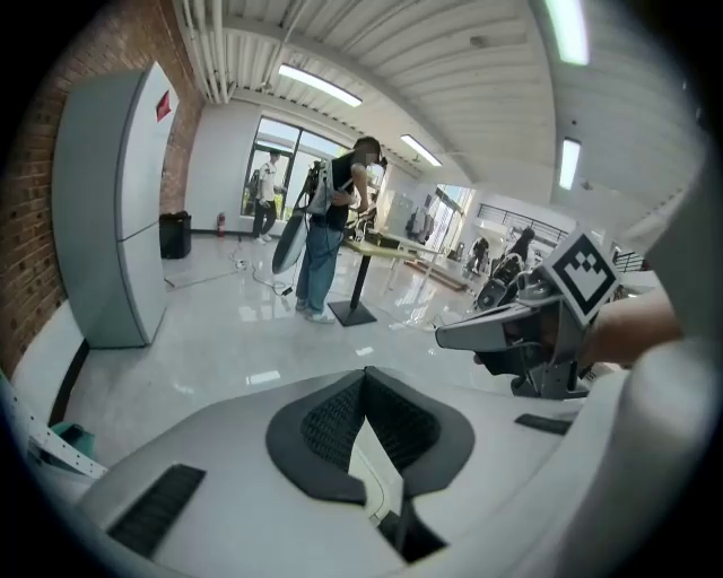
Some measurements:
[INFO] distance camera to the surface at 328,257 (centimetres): 117.7
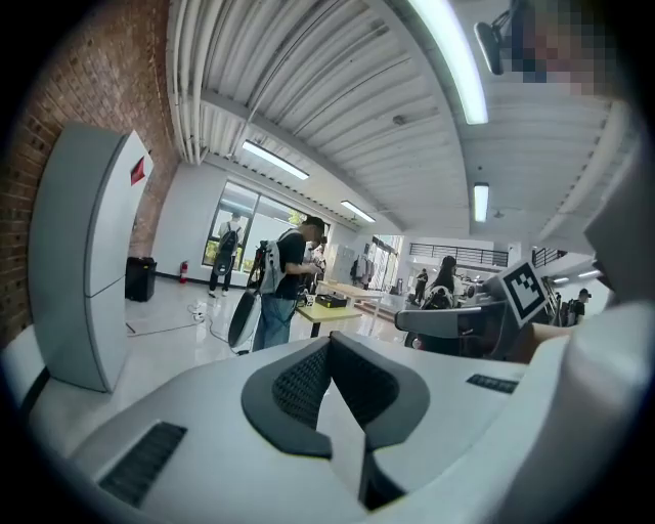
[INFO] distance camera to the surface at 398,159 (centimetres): 192.1
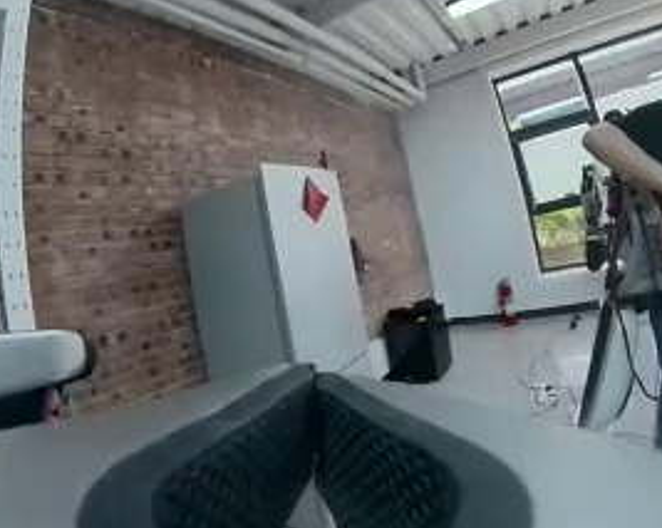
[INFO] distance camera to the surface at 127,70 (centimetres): 142.2
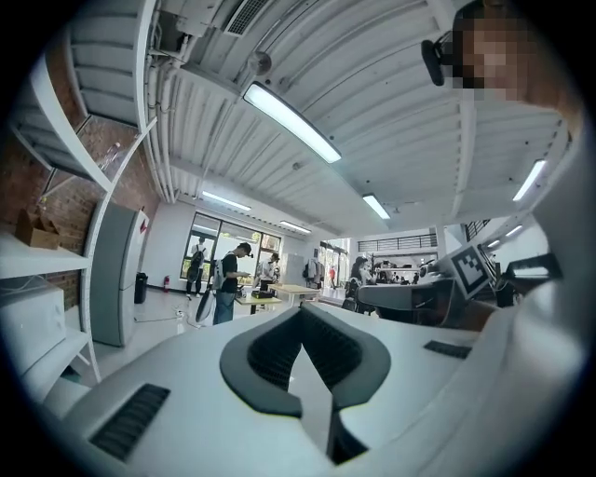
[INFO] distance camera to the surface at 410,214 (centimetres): 308.7
